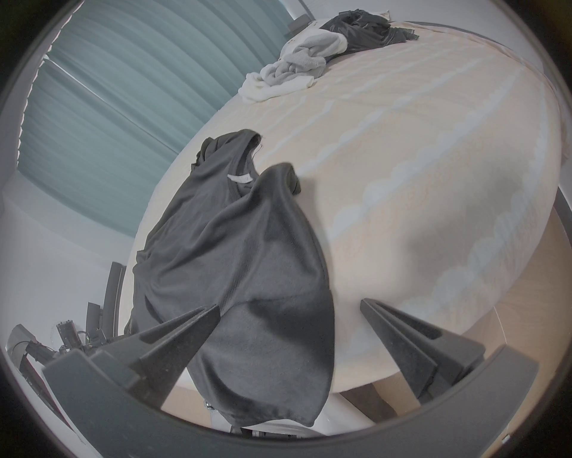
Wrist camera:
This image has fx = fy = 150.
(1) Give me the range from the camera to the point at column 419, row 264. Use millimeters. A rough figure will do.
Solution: 71
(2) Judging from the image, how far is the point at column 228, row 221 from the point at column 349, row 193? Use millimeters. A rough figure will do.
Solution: 130
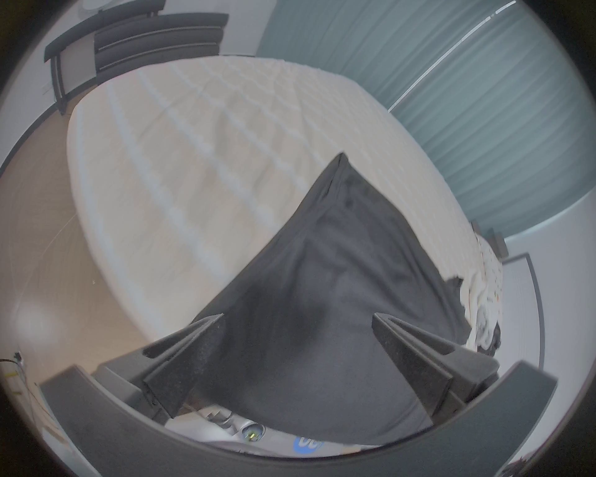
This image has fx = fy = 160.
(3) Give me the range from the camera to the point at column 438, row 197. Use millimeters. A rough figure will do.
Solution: 565
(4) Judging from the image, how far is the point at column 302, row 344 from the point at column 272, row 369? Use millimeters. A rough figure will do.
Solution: 38
